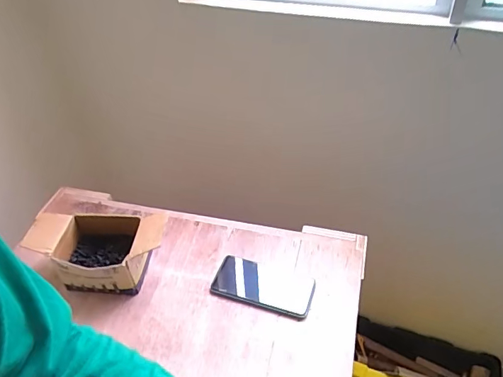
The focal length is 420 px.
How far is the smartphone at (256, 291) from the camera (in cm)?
67.1
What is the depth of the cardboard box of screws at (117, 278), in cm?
68.2
